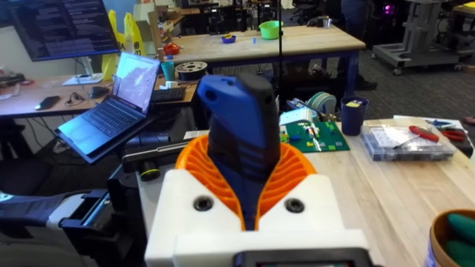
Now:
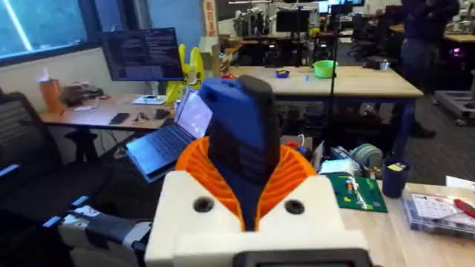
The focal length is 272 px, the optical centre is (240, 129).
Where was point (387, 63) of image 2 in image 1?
[329, 19]
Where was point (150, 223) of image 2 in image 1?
[83, 194]
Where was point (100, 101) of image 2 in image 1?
[22, 88]
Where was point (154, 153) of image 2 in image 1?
[93, 131]
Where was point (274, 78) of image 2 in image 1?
[220, 44]
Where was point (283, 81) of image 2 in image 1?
[230, 46]
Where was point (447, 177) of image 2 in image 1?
[395, 116]
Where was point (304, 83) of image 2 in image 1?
[252, 46]
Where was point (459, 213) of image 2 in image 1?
[415, 138]
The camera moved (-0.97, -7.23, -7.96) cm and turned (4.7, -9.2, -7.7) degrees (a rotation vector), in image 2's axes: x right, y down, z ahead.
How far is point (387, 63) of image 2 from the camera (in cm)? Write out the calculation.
Same point in image 1: (329, 19)
Lens distortion: small
With the camera's turn undone = (329, 19) rotated by (-4.7, 9.2, 7.7) degrees = (391, 54)
Parallax in y = 54 − 63 = -9 px, too small to triangulate
Depth ≈ 270.5 cm
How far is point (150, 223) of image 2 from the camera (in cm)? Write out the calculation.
Same point in image 1: (83, 194)
Lens distortion: small
With the camera's turn undone = (83, 194) rotated by (-4.7, 9.2, 7.7) degrees = (126, 194)
Parallax in y = 194 − 223 = -29 px
Pixels from centre = 194 − 129 = 65 px
Depth = (focal length × move down − pixels from centre × move ahead) ÷ parallax = (272 × (-7.23) − 65 × (-7.96)) ÷ (-29) = (-1966.56 − (-517.4)) ÷ (-29) = -1449.16 ÷ (-29) = 50.0 cm
